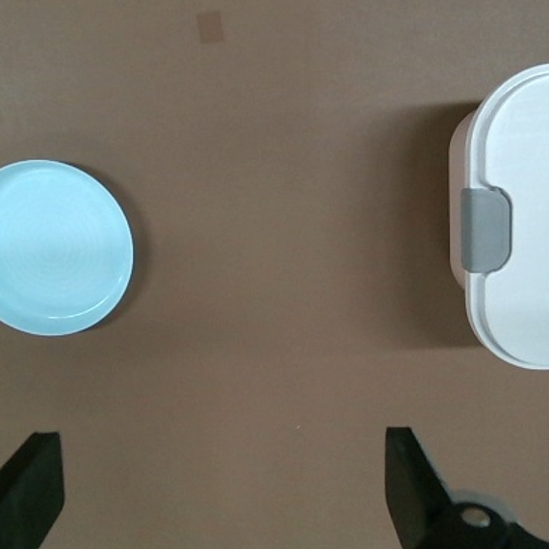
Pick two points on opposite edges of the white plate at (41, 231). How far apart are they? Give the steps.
True size: about 18.5 cm
Edges: (44, 160), (44, 334)
Apparent size = 334 - 160 = 174 px
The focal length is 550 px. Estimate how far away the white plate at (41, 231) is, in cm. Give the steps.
Depth = focal length * true size / apparent size = 550 * 18.5 / 174 = 58.5 cm
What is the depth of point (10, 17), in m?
0.545
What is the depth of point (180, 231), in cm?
57.6
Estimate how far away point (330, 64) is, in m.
0.543
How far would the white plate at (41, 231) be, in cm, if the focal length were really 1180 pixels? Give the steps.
Depth = focal length * true size / apparent size = 1180 * 18.5 / 174 = 125.5 cm
